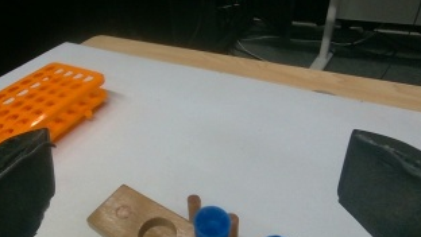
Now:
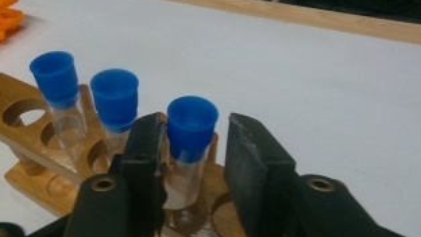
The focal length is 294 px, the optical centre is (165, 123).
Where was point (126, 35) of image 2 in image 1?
[202, 114]
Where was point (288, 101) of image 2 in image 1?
hidden
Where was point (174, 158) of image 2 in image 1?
out of view
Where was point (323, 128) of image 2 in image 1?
out of view
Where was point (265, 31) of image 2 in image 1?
[341, 112]
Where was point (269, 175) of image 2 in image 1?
on the gripper
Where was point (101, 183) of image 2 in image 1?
on the gripper
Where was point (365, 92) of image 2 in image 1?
out of view
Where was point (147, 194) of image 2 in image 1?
on the gripper
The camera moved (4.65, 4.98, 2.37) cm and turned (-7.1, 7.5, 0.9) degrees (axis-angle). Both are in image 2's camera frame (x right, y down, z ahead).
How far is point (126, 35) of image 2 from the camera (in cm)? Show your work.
Same point in image 1: (202, 114)
Lens distortion: small
Corrected for the turn = (202, 114) rotated by (7.1, -7.5, -0.9) degrees = (163, 77)
Disparity in y = 77 − 35 = 42 px
Pixels from centre = 77 − 123 = -46 px
Depth = (focal length × move down − pixels from centre × move ahead) / disparity = (294 × 4.98 − (-46) × 2.37) / 42 = (1464.12 − (-109.02)) / 42 = 1573.14 / 42 = 37.5 cm
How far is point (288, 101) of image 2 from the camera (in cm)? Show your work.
Same point in image 1: hidden, so can't triangulate
Depth ≈ 27.2 cm
